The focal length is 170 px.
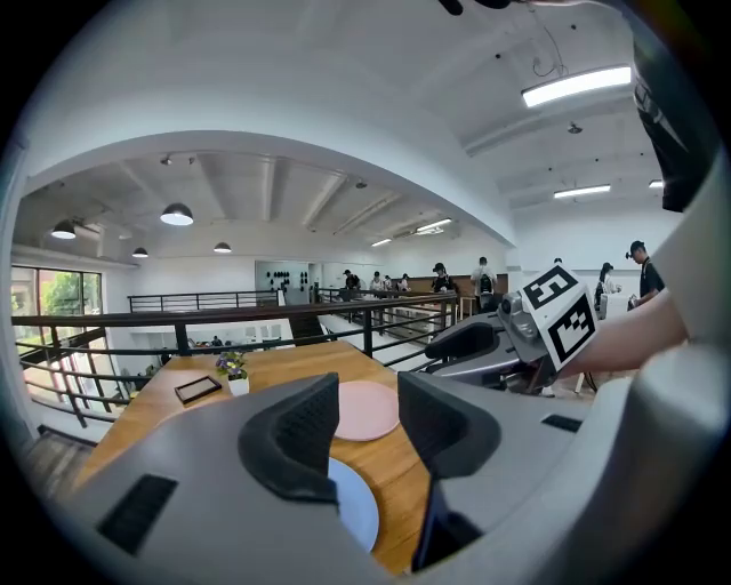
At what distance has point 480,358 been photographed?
0.156 metres

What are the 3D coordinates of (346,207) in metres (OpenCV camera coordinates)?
(-0.617, -2.570, 4.901)

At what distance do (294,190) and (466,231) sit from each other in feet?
17.010

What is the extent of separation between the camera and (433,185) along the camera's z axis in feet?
5.548

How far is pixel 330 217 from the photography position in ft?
18.220

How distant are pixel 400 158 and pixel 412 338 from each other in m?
1.798

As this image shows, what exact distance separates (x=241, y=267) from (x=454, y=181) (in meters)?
6.144

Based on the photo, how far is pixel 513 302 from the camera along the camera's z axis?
0.159 m

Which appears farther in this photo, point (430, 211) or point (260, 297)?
point (260, 297)

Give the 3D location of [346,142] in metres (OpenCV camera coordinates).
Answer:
(-0.163, -1.204, 1.121)

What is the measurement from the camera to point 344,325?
189.64 inches

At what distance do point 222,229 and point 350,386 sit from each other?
6.410 meters

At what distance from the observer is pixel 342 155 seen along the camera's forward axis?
1.128 meters

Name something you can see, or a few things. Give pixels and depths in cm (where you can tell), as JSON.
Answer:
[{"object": "pink plate", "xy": [366, 409], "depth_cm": 44.3}, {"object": "blue plate", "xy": [353, 509]}]

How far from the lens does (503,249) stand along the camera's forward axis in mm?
4080

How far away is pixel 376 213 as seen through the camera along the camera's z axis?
5148 millimetres

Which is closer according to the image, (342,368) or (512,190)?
(342,368)

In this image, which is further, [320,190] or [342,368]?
[320,190]
